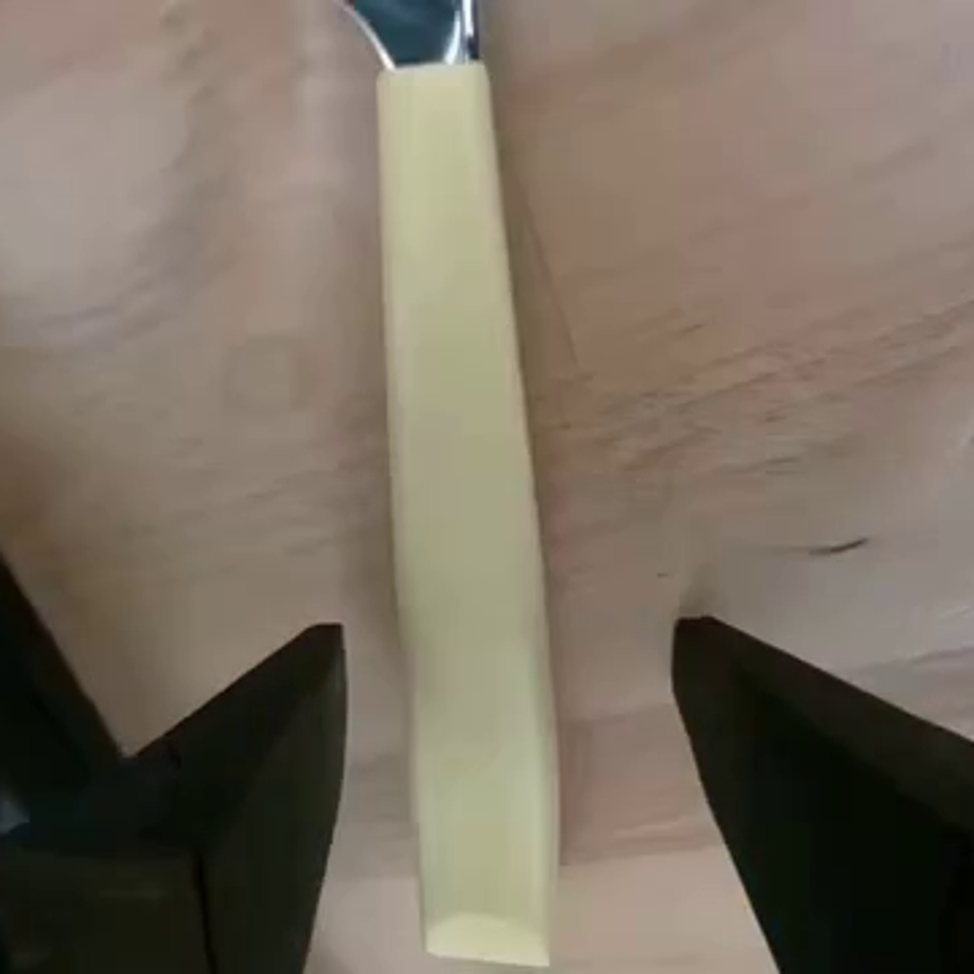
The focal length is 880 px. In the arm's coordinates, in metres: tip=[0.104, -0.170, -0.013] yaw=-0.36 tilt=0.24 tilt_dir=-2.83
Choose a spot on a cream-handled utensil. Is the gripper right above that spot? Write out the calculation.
Cream-handled utensil: at (461, 488)
Where the gripper would land: (507, 649)
Gap right in the picture ≈ -0.007 m
Gap up in the picture ≈ 0.023 m
Picture right, in the arm's axes = (cos(yaw), sin(yaw)) = (cos(-0.36), sin(-0.36)) = (0.936, -0.352)
Picture up, in the arm's axes = (-sin(yaw), cos(yaw)) = (0.352, 0.936)
Move = gap right · picture right + gap up · picture up = -0.007 · (0.936, -0.352) + 0.023 · (0.352, 0.936) = (0.002, 0.024) m
New position = tip + move = (0.104, -0.170) + (0.002, 0.024) = (0.106, -0.146) m
Length of the move = √(0.002² + 0.024²) = 0.024 m
Lined up (within 0.02 m)? 0.024 ≥ 0.02, so no
